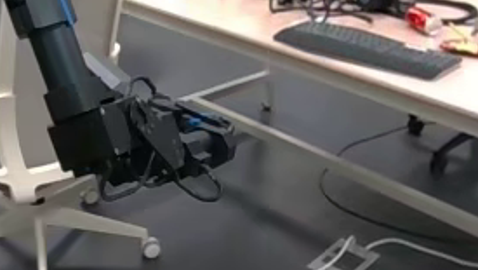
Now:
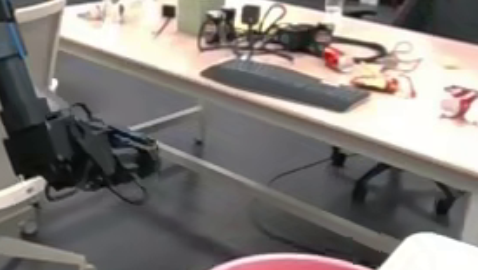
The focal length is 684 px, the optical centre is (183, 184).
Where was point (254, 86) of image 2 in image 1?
[332, 51]
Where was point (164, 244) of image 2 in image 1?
[229, 217]
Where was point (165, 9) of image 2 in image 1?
out of view
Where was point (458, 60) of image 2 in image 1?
out of view
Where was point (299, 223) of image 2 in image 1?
[373, 196]
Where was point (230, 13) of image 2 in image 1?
out of view
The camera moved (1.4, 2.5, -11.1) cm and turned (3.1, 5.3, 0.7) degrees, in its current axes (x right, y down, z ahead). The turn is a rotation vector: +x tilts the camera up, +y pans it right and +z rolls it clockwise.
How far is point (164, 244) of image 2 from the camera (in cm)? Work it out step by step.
In image 1: (229, 217)
Lens distortion: small
Without the rotation = (229, 217) rotated by (-3.1, -5.3, -0.7) degrees = (166, 254)
Disparity in y = 254 - 244 = 10 px
Pixels from centre = 254 - 184 = 70 px
Depth = (focal length × move down - pixels from centre × move ahead) / disparity = (684 × 2.5 - 70 × (-11.1)) / 10 = (1710 - (-777)) / 10 = 2487 / 10 = 248.7 cm
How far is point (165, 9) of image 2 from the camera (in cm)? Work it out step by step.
In image 1: out of view, so can't triangulate
Estimated depth ≈ 262.2 cm
